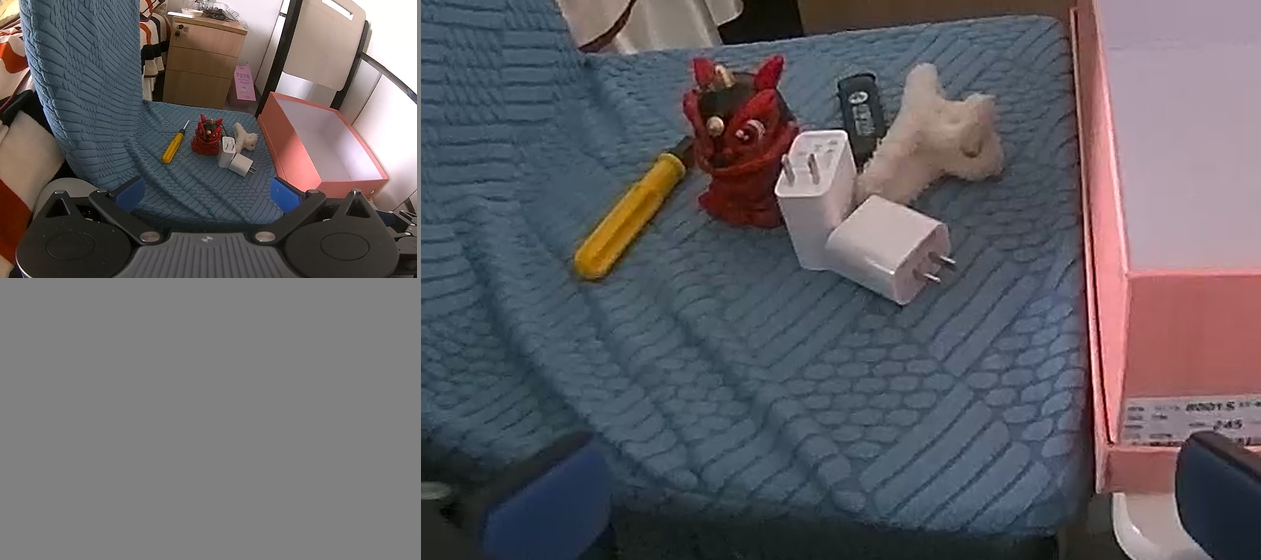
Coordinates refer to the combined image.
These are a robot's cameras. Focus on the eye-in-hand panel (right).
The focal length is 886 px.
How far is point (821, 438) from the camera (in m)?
0.374
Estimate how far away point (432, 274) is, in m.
0.462
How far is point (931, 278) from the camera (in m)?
0.435
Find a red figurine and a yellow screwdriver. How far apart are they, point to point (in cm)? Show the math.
Red figurine: pixel (741, 148), depth ≈ 45.0 cm
Yellow screwdriver: pixel (628, 217), depth ≈ 49.2 cm
Offset in the image plane ≈ 8.3 cm
Depth offset = 49.2 - 45.0 = 4.2 cm
Straight-line distance = √(offset in the image plane² + depth offset²) = √(8.3² + 4.2²) = 9.3 cm
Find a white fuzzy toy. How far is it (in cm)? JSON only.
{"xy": [935, 137], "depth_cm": 47.1}
